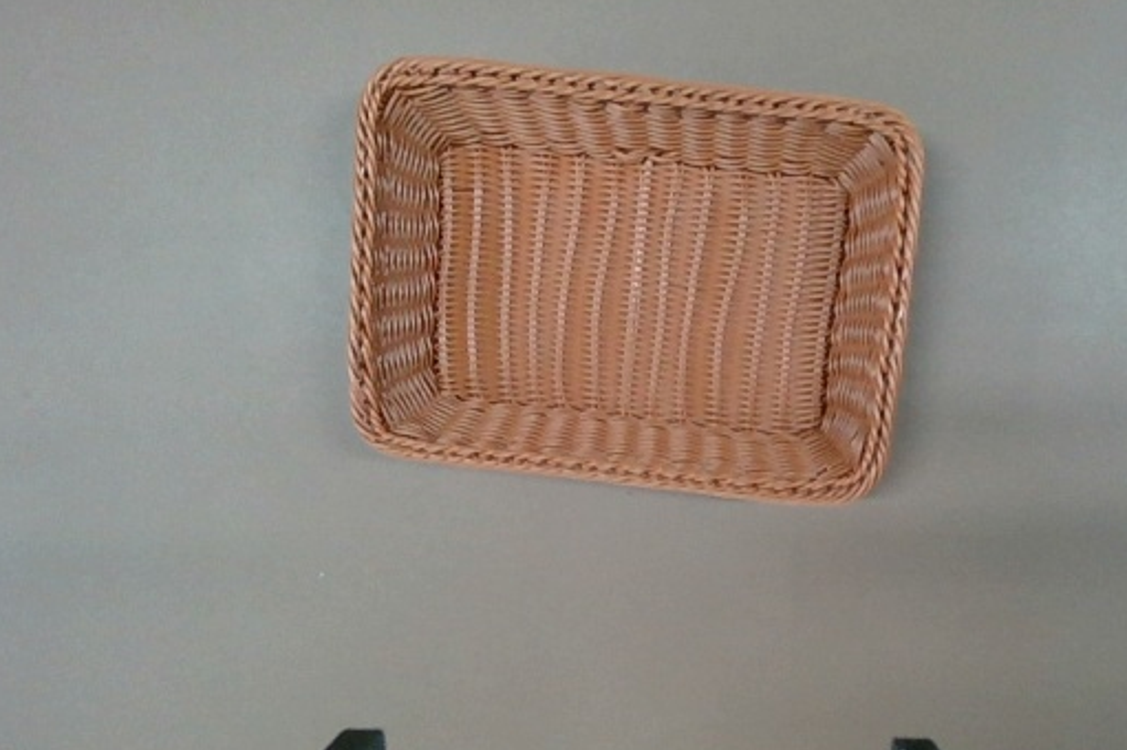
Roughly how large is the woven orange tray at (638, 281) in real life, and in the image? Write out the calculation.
Physical span ≈ 34.3 cm
Edges: (353, 252), (904, 310)
Apparent span = √((904 - 353)² + (310 - 252)²) = 554 px
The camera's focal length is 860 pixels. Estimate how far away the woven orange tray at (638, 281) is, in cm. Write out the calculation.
Distance from the camera = focal length × physical span / apparent span = 860 × 34.3 / 554 = 53.2 cm
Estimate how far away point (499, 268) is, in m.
0.58
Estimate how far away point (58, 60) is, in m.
0.57
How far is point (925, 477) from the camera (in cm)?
60.5
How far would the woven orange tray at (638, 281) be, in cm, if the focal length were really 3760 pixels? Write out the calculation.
Distance from the camera = focal length × physical span / apparent span = 3760 × 34.3 / 554 = 232.8 cm
